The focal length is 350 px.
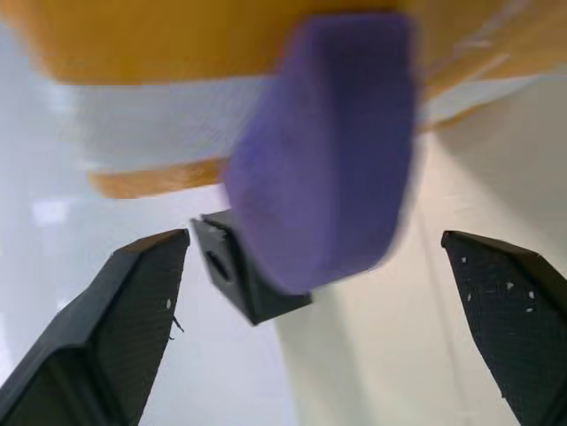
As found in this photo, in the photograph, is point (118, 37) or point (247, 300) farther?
point (247, 300)

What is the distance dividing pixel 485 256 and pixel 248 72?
2.70 inches

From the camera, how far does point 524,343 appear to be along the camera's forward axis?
0.225ft

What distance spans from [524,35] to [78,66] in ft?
0.302

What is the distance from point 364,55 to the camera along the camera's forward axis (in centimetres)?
6.0

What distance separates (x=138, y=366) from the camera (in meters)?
0.069

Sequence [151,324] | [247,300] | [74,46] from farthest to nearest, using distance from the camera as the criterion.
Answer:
[247,300], [151,324], [74,46]

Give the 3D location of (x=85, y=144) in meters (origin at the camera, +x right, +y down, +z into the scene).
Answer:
(-0.041, -0.015, 0.073)

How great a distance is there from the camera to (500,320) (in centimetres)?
7.6

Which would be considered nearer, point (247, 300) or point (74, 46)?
point (74, 46)

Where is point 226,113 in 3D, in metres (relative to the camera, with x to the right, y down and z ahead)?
(-0.013, -0.023, 0.078)

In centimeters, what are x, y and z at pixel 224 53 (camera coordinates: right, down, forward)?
(-1.1, -3.1, 6.7)

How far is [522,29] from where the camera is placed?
0.076 meters

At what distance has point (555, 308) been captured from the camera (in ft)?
0.206

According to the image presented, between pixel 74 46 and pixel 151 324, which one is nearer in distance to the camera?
pixel 74 46

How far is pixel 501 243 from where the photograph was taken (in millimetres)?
86

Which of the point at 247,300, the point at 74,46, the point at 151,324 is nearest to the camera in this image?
the point at 74,46

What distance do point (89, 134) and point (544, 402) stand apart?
0.103m

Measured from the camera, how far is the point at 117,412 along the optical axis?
6.3 cm

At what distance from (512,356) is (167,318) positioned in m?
0.076

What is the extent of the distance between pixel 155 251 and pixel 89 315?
2.1 centimetres

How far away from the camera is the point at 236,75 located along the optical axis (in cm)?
7.0

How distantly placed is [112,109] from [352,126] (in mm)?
46
